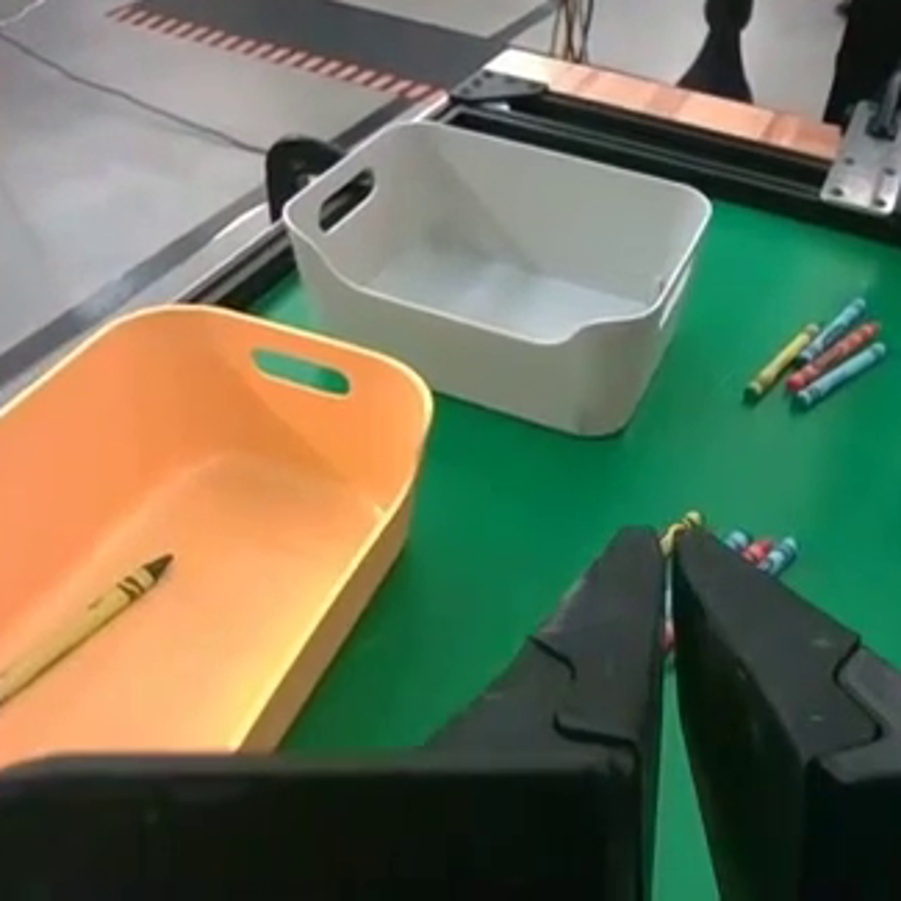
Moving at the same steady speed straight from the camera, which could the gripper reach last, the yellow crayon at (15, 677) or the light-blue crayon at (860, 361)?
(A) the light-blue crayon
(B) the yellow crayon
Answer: (A)
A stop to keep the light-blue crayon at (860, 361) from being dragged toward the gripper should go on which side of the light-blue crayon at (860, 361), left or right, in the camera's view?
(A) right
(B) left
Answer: (B)
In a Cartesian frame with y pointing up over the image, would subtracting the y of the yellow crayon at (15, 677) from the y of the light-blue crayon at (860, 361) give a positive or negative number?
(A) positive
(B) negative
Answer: (A)
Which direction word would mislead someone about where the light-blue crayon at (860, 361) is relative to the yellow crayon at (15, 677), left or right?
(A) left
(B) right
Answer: (A)
